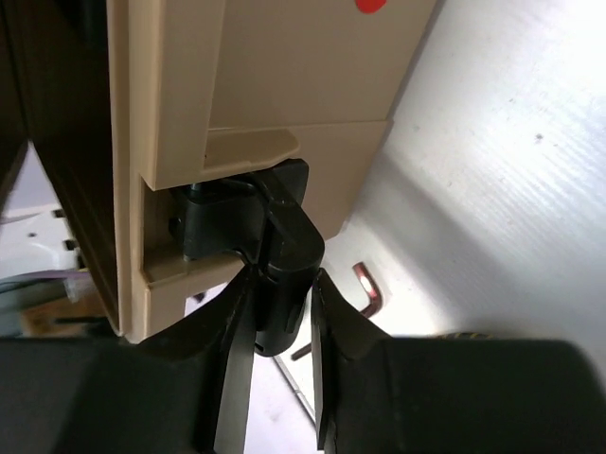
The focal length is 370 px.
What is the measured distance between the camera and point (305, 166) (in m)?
0.18

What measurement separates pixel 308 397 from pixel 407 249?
231mm

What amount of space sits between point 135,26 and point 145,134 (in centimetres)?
3.0

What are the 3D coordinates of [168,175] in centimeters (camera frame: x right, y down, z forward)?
(-4.6, -1.9, 12.5)

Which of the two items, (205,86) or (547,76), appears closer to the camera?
(205,86)

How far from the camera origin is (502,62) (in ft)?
0.62

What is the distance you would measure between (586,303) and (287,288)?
0.16 metres

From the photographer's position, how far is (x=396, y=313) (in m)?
0.28

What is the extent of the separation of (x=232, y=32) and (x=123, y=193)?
0.07 metres

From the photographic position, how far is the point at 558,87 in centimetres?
17.3

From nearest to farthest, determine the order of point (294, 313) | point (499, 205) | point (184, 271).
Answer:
point (294, 313) → point (184, 271) → point (499, 205)

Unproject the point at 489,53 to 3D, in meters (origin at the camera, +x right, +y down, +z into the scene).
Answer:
(0.097, -0.094, 0.192)

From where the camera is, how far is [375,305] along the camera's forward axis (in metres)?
0.29

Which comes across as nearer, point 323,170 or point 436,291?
point 323,170

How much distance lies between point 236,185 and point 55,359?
121 mm

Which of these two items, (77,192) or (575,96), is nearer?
(575,96)

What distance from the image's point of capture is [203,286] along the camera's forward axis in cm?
17.4

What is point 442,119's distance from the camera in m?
0.22

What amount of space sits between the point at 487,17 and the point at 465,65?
0.02 m

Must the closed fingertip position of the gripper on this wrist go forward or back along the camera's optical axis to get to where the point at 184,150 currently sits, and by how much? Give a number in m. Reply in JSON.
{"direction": "back", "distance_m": 0.026}

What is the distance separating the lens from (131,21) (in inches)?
4.19

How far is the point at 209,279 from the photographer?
0.17 m

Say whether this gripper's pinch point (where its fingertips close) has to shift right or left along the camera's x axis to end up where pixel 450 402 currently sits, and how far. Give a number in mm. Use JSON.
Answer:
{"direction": "right", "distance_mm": 19}

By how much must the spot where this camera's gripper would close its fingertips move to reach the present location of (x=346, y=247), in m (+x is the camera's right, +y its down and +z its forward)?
(0.041, -0.004, 0.156)

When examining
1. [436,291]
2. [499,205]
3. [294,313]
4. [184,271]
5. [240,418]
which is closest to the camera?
[240,418]

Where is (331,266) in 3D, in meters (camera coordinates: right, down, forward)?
(0.025, 0.029, 0.323)

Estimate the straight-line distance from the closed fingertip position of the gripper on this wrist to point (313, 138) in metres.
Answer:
0.08
